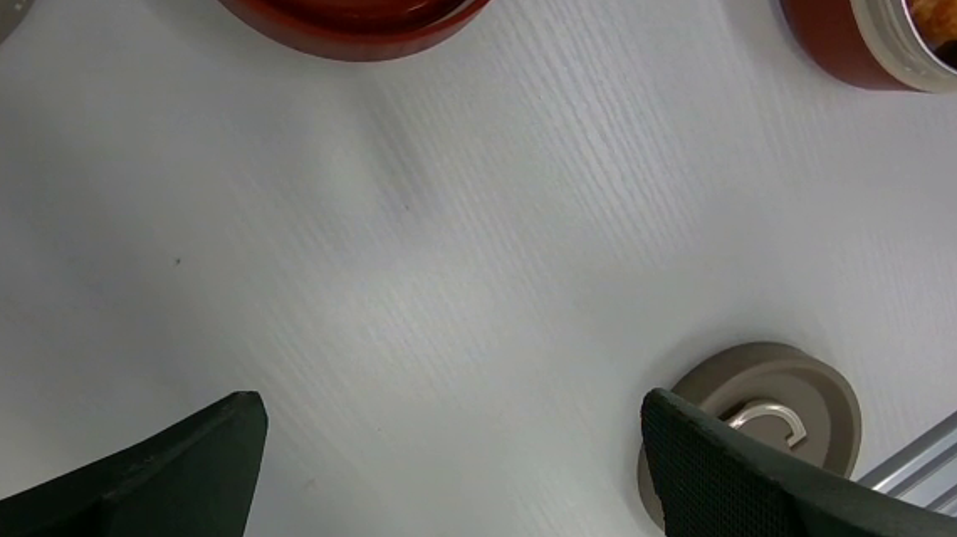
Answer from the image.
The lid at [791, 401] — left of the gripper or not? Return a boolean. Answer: false
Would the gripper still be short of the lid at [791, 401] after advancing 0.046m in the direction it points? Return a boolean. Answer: true
